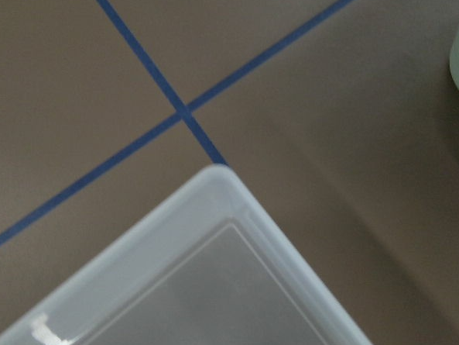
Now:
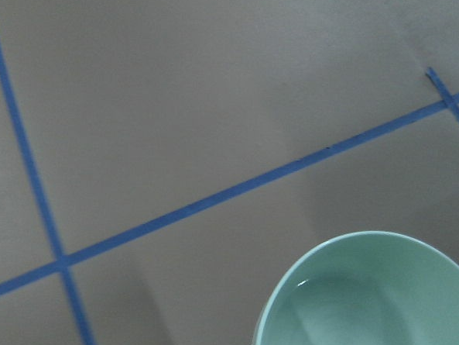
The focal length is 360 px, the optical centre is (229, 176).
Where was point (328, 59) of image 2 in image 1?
out of view
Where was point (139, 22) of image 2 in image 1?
out of view
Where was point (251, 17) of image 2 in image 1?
out of view
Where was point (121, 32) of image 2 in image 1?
out of view
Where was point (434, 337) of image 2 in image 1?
out of view
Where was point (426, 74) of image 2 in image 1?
out of view
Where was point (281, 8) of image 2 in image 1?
out of view
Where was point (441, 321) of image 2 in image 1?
out of view
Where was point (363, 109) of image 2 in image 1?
out of view
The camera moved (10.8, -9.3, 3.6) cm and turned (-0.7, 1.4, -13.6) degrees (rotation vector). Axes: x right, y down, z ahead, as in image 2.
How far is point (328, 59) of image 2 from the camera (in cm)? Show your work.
Same point in image 1: out of view, so can't triangulate
Estimated depth ≈ 36.9 cm
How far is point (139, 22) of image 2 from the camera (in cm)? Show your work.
Same point in image 1: out of view, so can't triangulate
Estimated depth ≈ 38.3 cm
